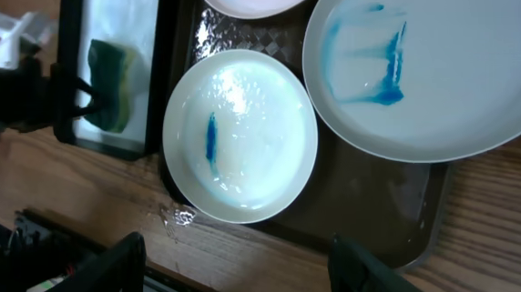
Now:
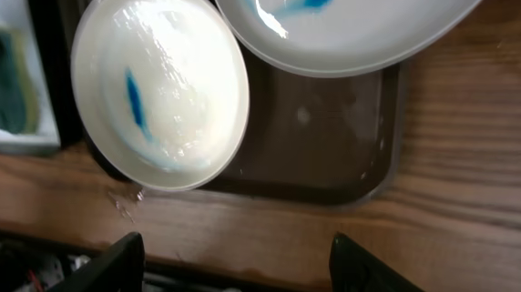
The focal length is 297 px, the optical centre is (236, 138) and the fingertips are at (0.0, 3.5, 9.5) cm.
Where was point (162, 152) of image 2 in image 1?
[222, 186]
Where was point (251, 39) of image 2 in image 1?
[326, 115]
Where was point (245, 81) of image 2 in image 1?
[315, 145]
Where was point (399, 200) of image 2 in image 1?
[428, 279]
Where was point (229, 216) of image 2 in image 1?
[267, 258]
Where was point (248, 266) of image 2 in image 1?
out of view
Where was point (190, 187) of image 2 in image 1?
[241, 223]
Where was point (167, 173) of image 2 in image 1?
[220, 205]
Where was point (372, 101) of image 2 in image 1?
[420, 187]
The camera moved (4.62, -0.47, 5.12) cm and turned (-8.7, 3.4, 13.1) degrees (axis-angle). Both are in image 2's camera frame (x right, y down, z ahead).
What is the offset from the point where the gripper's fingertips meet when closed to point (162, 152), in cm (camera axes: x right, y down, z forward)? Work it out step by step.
Match in image 1: (222, 186)
Lens distortion: small
Corrected for the turn = (222, 186) rotated by (8.7, -3.4, -13.1) degrees = (211, 145)
Disparity in x = 211 − 162 = 49 px
Pixels from centre = 211 − 236 = -25 px
Depth = (focal length × move right − pixels from centre × move ahead) ÷ disparity = (297 × 4.62 − (-25) × 5.12) ÷ 49 = (1372.14 − (-128)) ÷ 49 = 1500.14 ÷ 49 = 30.6 cm
Right of the camera = (x − centre x) × depth ÷ focal length = (162 − 236) × 30.6 ÷ 297 = -7.6 cm
Down from the camera = (y − centre y) × depth ÷ focal length = (152 − 138) × 30.6 ÷ 297 = 1.4 cm
Offset = (right, down, depth) − fingertips = (-7.6, 1.4, 30.6) − (0.0, 3.5, 9.5) = (-7.6, -2.1, 21.1) cm
Would closing now pinch that exact spot? no
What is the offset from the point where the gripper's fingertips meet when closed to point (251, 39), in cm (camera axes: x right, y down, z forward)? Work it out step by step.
Match in image 1: (326, 115)
Lens distortion: small
Corrected for the turn = (326, 115) rotated by (8.7, -3.4, -13.1) degrees = (297, 52)
Disparity in x = 297 − 251 = 46 px
Pixels from centre = 297 − 236 = 61 px
Depth = (focal length × move right − pixels from centre × move ahead) ÷ disparity = (297 × 4.62 − 61 × 5.12) ÷ 46 = (1372.14 − 312.32) ÷ 46 = 1059.82 ÷ 46 = 23.0 cm
Right of the camera = (x − centre x) × depth ÷ focal length = (251 − 236) × 23.0 ÷ 297 = 1.2 cm
Down from the camera = (y − centre y) × depth ÷ focal length = (39 − 138) × 23.0 ÷ 297 = -7.7 cm
Offset = (right, down, depth) − fingertips = (1.2, -7.7, 23.0) − (0.0, 3.5, 9.5) = (1.2, -11.2, 13.5) cm
Would closing now pinch that exact spot? no
